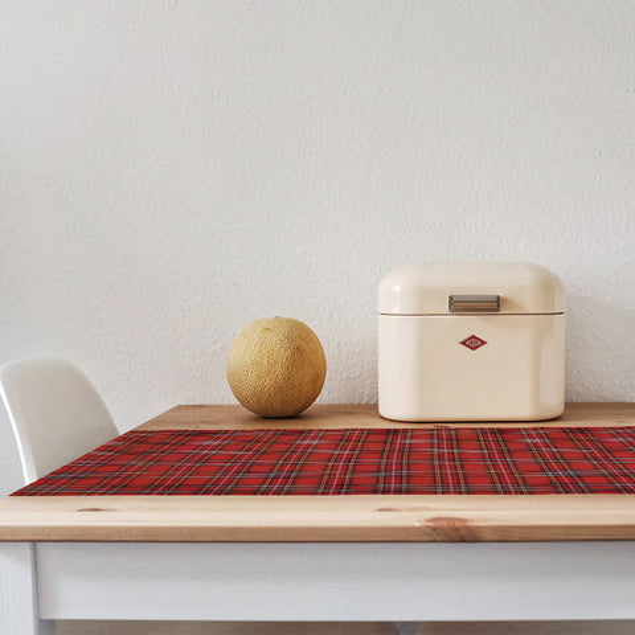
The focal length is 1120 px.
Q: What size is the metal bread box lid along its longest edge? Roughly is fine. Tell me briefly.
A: It's 30 cm long.
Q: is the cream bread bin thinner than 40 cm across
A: Yep
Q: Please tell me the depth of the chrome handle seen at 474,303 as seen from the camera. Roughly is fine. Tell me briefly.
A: Depth: 180 cm.
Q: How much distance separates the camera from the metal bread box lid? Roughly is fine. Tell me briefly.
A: 180 cm or so.
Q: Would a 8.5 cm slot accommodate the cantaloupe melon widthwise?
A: Nope
